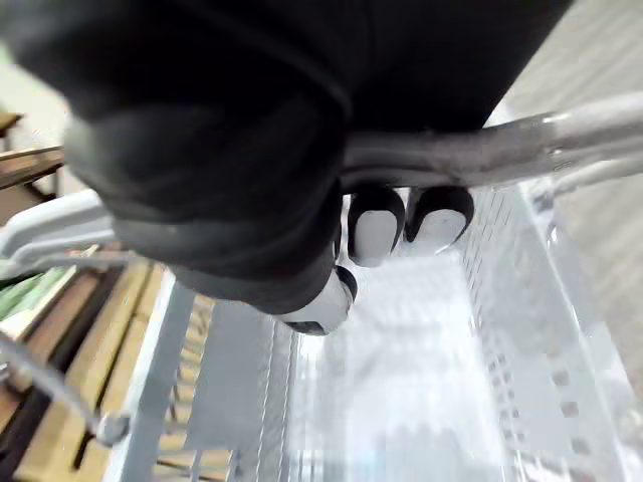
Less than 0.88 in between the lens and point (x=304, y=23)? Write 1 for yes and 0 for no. 0
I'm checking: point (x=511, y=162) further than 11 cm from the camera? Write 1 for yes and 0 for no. 0
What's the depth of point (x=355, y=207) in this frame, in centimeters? Close to 9.3 cm.
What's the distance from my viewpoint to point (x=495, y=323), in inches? That's 11.0 in.
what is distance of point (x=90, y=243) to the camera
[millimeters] Depth: 91 mm.
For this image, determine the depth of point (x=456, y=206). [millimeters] Looks like 90 mm.
